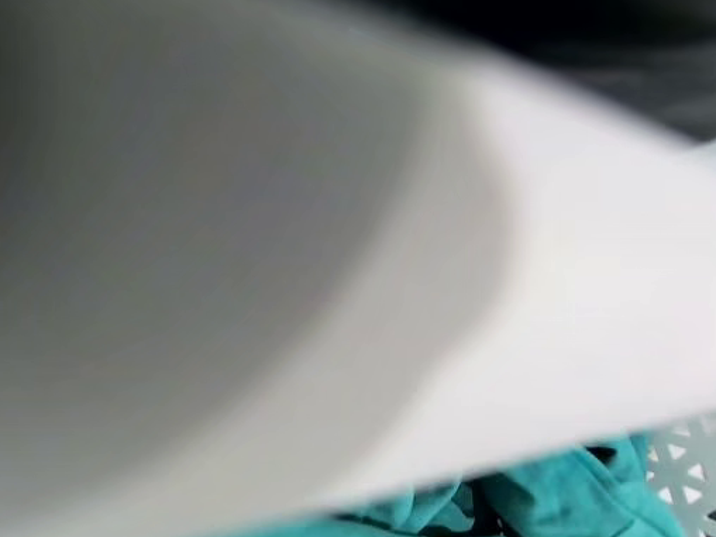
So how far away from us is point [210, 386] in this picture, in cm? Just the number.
8.9

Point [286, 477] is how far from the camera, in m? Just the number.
0.093

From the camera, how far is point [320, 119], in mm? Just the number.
91

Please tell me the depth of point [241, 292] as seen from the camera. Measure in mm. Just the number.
93

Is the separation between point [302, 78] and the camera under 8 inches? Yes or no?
yes

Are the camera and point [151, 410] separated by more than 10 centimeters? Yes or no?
no

